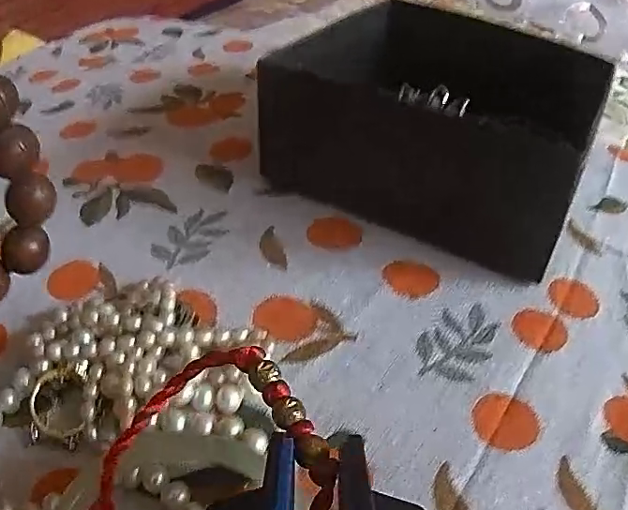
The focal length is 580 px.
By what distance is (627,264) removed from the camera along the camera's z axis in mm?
219

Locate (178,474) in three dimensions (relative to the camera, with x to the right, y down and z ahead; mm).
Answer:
(-37, 58, 144)

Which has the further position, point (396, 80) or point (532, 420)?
point (396, 80)

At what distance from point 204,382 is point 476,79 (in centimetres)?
21.4

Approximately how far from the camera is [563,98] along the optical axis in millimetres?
265

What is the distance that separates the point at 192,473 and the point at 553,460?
10.3 cm

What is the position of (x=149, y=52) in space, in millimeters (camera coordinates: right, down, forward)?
(-114, -144, 377)

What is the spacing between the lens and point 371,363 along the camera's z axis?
7.01 inches

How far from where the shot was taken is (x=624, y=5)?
1637 mm

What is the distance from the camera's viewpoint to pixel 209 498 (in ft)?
0.457

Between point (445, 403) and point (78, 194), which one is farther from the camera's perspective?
point (78, 194)

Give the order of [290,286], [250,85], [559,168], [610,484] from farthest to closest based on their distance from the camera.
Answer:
1. [250,85]
2. [290,286]
3. [559,168]
4. [610,484]

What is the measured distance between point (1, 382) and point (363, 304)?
126 millimetres

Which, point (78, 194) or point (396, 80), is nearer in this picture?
point (78, 194)

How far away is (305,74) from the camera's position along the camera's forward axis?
20.6 centimetres

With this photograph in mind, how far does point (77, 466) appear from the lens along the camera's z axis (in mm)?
147

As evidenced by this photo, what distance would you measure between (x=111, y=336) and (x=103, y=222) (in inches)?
3.20

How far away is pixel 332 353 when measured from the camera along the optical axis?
0.593ft

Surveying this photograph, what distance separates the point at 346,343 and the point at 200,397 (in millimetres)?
51

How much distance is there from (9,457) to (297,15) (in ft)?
3.614

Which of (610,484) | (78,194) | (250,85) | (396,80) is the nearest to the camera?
(610,484)

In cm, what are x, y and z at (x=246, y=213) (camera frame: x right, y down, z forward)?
(-2.7, -1.7, 23.5)

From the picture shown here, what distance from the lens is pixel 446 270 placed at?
0.211 m
